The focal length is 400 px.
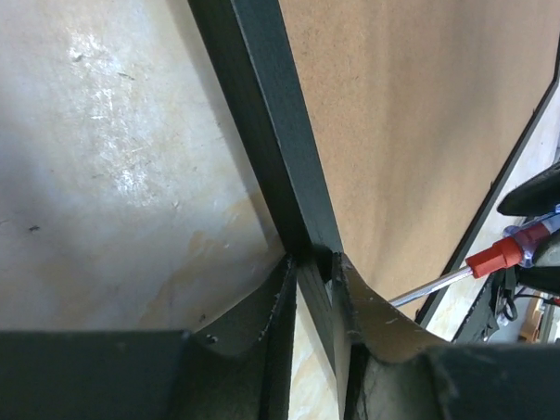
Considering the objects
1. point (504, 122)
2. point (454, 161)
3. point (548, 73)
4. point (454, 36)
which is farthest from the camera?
point (548, 73)

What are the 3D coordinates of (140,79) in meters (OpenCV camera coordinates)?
(-0.032, -0.030, 0.096)

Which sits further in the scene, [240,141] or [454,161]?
[454,161]

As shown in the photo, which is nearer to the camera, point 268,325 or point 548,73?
point 268,325

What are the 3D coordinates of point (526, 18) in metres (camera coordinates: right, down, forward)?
(0.205, -0.160, 0.314)

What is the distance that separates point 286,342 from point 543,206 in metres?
0.136

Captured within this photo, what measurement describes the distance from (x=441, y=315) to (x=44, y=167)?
13.02 inches

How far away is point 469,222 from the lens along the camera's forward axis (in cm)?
31.2

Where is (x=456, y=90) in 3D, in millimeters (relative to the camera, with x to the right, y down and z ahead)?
(106, -72, 232)

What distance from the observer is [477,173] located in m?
0.300

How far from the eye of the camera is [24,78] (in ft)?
0.261

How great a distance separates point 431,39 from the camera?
0.630 feet

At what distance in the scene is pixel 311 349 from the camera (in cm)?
18.2

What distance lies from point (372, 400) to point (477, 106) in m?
0.263

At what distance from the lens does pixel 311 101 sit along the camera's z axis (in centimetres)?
13.6

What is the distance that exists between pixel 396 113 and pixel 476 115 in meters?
0.124

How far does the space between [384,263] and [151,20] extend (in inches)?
6.29

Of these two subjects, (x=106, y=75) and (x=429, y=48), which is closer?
(x=106, y=75)

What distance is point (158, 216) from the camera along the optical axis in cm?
10.8

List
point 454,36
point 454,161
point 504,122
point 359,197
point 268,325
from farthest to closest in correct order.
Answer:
1. point 504,122
2. point 454,161
3. point 454,36
4. point 359,197
5. point 268,325

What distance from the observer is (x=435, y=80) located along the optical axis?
0.206m

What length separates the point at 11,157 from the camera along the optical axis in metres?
0.081

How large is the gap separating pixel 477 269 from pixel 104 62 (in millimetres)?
164
